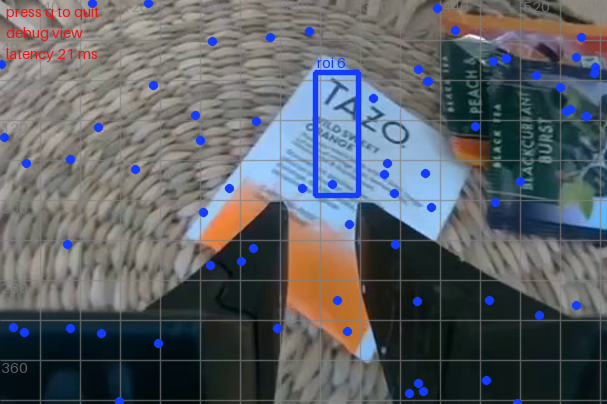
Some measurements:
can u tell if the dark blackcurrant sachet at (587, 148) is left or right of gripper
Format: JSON {"value": "right"}
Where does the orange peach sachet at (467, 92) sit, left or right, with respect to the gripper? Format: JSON {"value": "right"}
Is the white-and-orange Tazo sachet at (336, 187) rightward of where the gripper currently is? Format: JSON {"value": true}
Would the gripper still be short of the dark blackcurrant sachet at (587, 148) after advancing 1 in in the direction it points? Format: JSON {"value": true}
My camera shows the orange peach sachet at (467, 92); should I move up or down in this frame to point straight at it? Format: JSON {"value": "up"}
